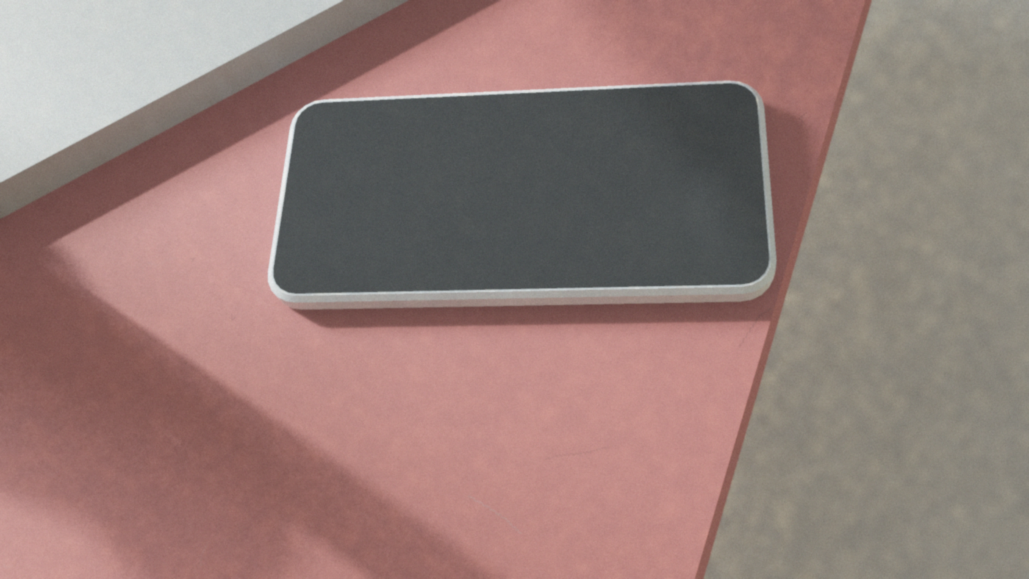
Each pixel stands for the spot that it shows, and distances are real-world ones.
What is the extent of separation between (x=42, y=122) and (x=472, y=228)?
14.3 centimetres

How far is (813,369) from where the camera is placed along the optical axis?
1.102m

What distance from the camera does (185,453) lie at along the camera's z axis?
0.273 m

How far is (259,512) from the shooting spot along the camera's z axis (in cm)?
26.4

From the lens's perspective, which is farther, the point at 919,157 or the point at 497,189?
the point at 919,157

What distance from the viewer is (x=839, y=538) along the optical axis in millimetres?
1025

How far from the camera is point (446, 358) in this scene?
0.275m

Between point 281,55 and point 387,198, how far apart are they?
0.229 ft

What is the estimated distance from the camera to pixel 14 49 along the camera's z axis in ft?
1.066

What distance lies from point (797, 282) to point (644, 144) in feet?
2.986

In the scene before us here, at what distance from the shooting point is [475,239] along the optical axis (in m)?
0.280

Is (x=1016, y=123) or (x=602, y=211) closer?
(x=602, y=211)

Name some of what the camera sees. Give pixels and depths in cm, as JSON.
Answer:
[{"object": "phone", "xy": [527, 199], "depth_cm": 28.3}]

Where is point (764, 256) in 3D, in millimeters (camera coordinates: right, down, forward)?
(67, -9, 266)

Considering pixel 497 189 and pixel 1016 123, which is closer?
pixel 497 189

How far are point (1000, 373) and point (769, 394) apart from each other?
0.246 m

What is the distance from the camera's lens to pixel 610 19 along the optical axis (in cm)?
31.6

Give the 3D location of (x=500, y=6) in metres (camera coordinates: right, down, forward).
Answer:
(-0.004, -0.093, 0.324)
